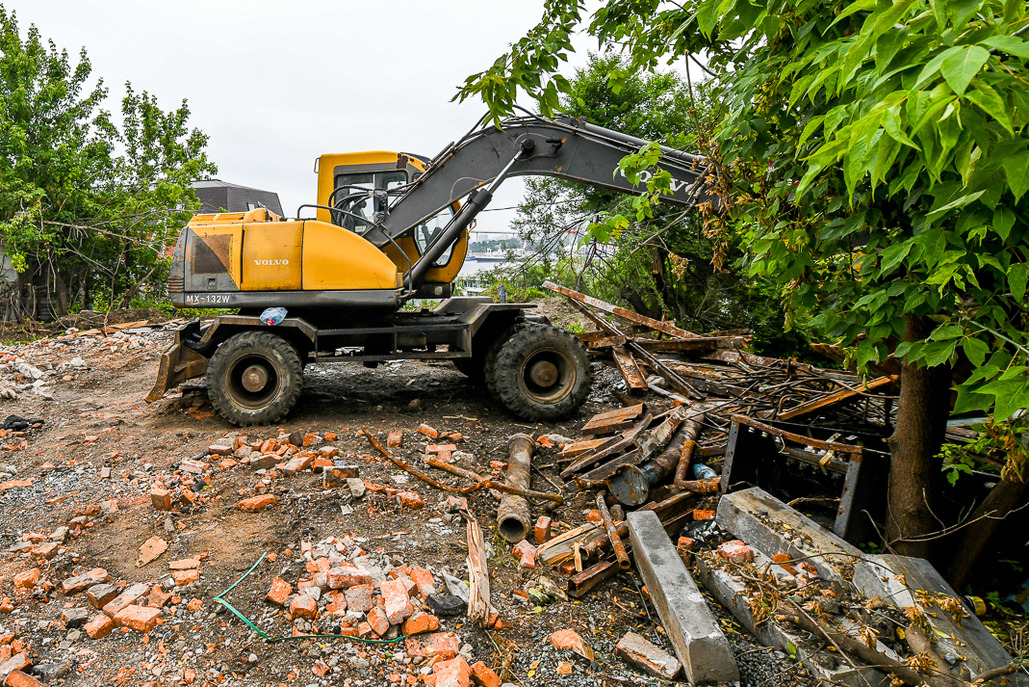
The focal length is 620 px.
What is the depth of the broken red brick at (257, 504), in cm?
464.5
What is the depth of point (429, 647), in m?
3.061
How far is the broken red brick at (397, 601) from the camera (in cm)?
327.3
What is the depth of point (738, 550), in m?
3.766
